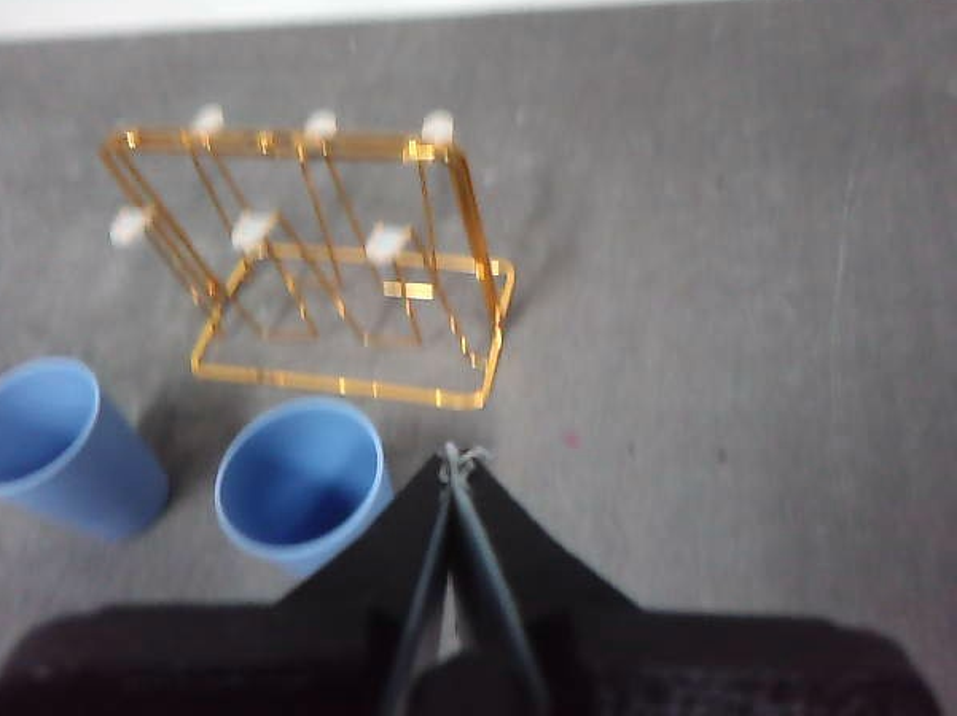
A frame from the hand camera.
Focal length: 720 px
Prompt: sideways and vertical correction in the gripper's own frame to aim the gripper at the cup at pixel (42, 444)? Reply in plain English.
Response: To line the gripper up with the cup at pixel (42, 444) in its own frame, it should move 25.0 cm to the left and 14.7 cm down.

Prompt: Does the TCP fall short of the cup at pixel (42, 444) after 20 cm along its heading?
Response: Yes.

